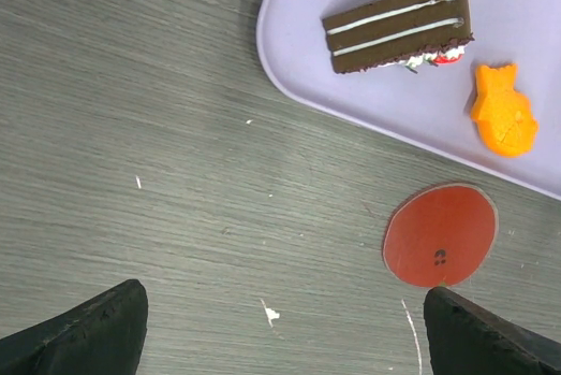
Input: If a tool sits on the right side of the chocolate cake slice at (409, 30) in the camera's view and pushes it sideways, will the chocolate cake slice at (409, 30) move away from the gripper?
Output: no
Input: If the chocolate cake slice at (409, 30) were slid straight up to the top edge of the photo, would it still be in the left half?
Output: no
